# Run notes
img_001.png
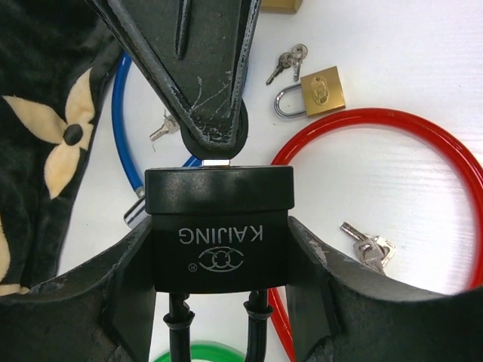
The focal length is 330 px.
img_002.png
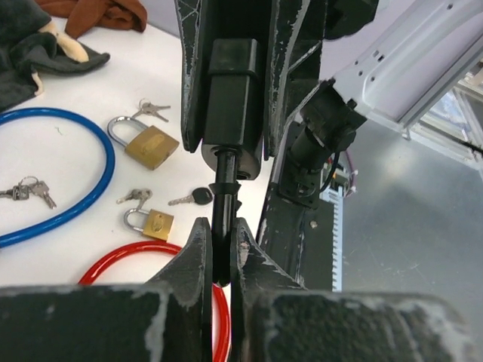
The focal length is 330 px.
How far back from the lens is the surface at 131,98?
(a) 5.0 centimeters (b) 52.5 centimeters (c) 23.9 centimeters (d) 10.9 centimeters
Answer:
(b)
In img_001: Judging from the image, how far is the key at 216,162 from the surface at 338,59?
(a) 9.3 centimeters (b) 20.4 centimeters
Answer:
(b)
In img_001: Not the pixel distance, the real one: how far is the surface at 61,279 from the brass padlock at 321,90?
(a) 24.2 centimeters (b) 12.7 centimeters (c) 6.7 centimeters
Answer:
(a)
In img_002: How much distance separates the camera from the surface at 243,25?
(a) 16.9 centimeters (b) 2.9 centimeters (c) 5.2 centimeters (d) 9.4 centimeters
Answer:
(a)
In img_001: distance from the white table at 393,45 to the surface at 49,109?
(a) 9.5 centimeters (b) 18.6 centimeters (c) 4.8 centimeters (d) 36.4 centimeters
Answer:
(d)
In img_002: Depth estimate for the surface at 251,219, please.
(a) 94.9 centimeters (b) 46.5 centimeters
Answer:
(b)
